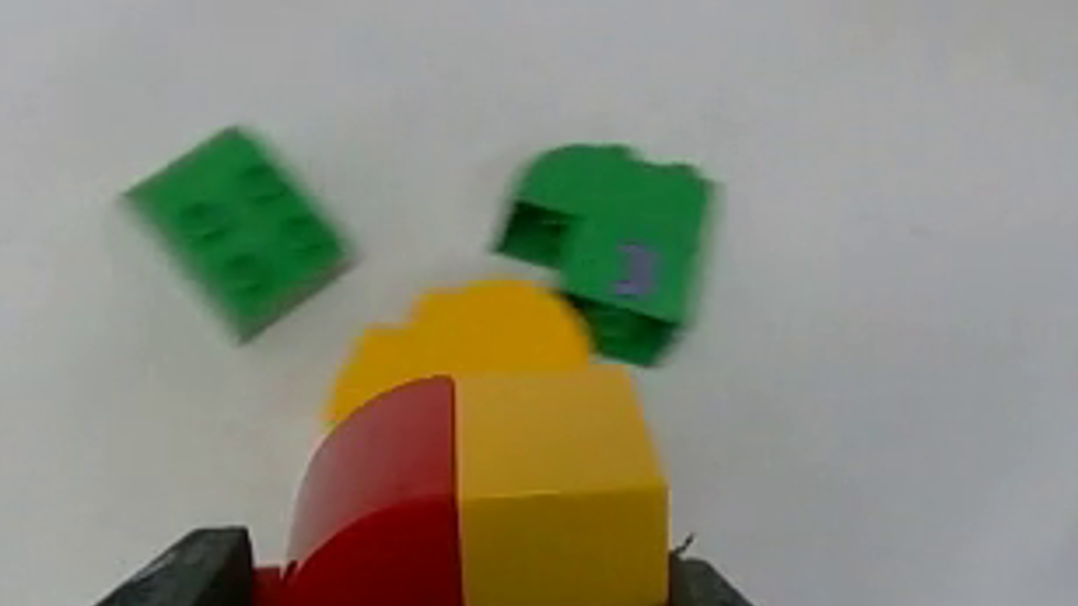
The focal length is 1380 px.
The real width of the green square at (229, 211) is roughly 4.5 centimetres.
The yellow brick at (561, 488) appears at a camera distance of 12.7 centimetres.
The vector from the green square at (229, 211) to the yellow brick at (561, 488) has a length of 21.1 centimetres.
